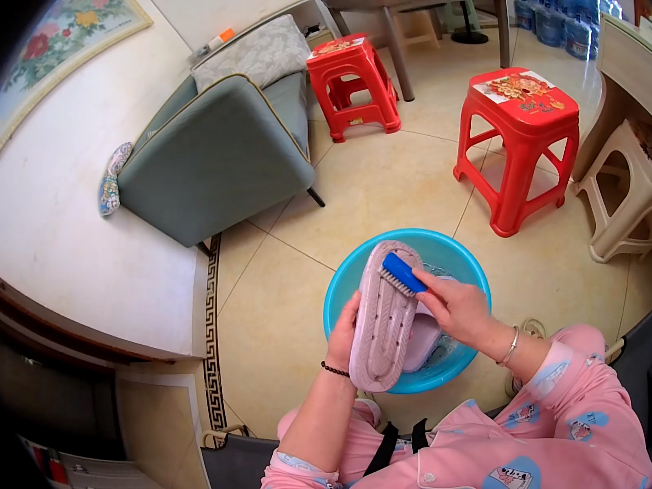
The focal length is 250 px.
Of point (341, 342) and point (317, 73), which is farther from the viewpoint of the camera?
point (317, 73)

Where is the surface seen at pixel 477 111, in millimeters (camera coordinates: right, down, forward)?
(429, -391, 555)

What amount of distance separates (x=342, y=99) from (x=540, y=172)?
121.3 cm

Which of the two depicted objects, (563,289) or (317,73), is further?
(317,73)

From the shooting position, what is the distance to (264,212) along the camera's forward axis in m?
1.329

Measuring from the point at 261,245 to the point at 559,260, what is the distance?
4.272 ft

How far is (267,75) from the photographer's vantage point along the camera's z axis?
125.4 cm

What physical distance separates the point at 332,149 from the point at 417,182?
22.11 inches

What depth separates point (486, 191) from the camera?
70.2cm

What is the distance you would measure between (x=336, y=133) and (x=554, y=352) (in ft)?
4.328

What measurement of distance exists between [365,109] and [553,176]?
3.002 ft

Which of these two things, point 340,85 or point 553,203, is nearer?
point 553,203

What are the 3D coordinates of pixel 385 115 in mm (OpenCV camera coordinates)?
(277, -631, 1091)

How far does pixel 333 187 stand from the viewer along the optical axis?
3.899 ft

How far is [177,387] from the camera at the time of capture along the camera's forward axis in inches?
44.15

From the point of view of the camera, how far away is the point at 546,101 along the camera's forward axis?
0.396 meters

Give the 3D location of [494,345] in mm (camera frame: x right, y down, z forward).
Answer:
(211, 129, 248)

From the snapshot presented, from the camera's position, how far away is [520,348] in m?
0.227

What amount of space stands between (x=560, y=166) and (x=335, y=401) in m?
1.034

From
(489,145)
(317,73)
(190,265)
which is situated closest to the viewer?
(489,145)

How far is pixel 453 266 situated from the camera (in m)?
0.516

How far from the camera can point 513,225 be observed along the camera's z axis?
0.694m

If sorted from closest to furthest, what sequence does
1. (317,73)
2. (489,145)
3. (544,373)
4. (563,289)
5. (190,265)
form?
(544,373) < (563,289) < (489,145) < (317,73) < (190,265)
